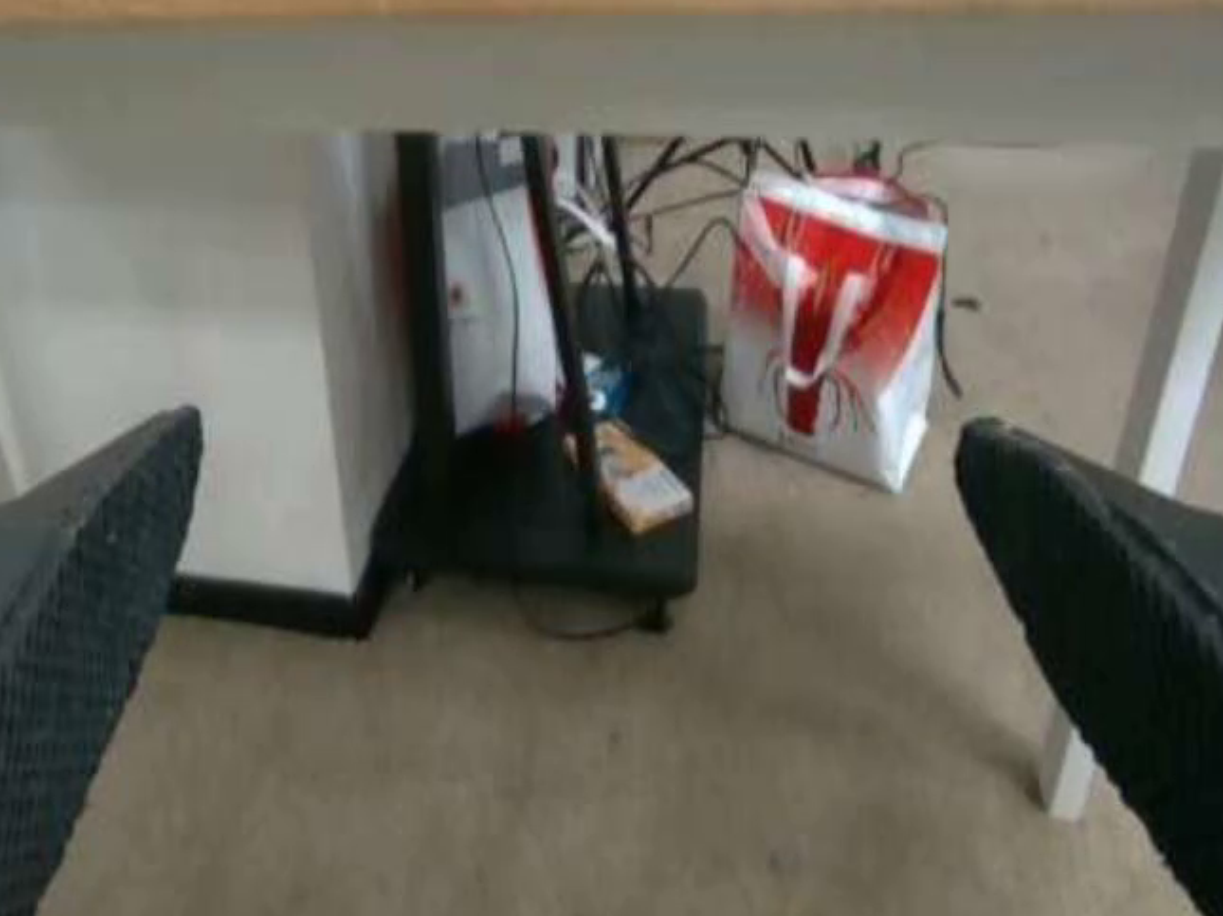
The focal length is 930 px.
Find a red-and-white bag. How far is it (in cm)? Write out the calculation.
Location: (837, 258)
Opposite edges: (730, 315), (935, 339)
Size in pixels = sqrt((935 - 730)^2 + (339 - 315)^2) = 206 px
Physical size ≈ 28.0 cm
Depth = focal length * physical size / size in pixels = 930 * 28.0 / 206 = 126.4 cm
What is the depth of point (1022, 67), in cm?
18.3
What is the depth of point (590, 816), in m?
0.94
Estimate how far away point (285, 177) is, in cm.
94.4
